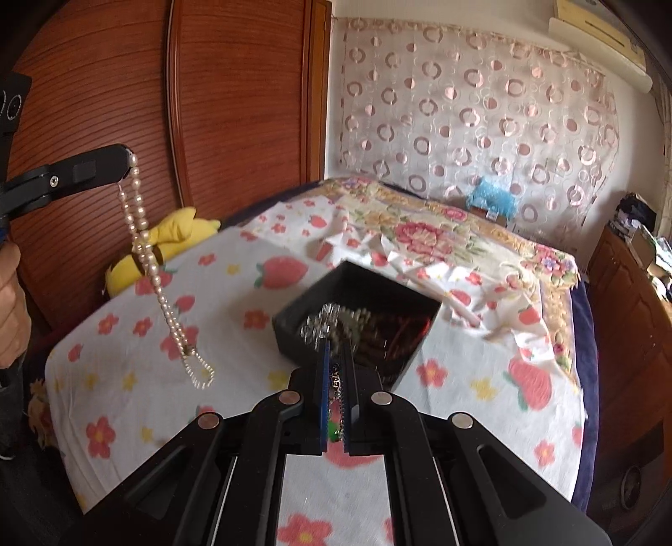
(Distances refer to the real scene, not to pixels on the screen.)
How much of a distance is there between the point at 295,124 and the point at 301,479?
1354 millimetres

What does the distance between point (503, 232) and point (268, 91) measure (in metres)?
1.29

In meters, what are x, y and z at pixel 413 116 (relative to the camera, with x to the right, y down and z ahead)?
(0.598, -1.276, 1.613)

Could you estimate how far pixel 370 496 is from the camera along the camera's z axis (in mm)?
161

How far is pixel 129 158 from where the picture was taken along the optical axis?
81 millimetres

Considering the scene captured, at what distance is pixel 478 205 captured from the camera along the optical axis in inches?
63.52

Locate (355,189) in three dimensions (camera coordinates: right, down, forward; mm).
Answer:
(111, -498, 1315)

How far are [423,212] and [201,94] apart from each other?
112.9 cm

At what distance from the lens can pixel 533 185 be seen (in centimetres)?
136.7

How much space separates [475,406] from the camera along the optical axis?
221 millimetres

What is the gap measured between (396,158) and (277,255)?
6.124 feet

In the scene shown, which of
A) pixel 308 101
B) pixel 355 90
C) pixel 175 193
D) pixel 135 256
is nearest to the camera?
pixel 135 256

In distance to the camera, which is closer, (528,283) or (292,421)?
(292,421)

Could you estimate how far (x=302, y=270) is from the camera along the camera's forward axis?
0.39 meters

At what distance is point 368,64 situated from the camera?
150.9 centimetres

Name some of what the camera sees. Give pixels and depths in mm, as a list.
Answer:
- wooden wardrobe [209,104]: 701 mm
- strawberry-and-flower sheet [251,294]: 346 mm
- open black box [357,323]: 281 mm
- yellow plush toy [167,243]: 593 mm

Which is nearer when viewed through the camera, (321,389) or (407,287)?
(321,389)

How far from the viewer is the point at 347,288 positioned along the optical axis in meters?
0.33
